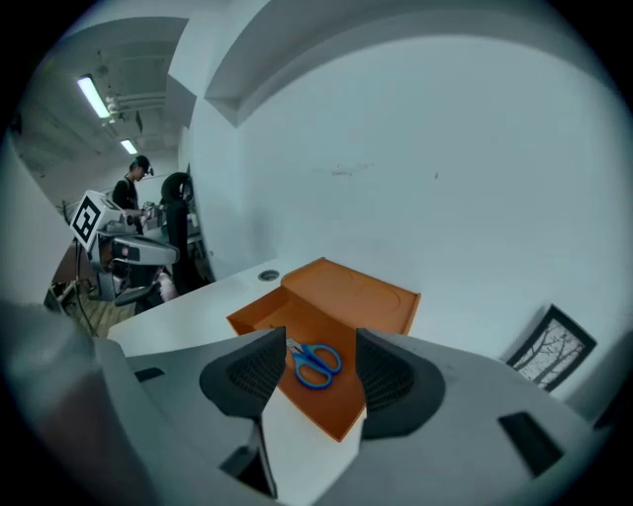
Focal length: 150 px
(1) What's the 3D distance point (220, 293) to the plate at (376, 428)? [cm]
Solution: No plate in this image.
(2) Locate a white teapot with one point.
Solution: Not visible.
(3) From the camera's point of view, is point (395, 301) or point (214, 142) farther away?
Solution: point (214, 142)
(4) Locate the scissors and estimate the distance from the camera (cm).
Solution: (314, 364), 21 cm
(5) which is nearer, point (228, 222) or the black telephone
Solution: Black telephone not found.
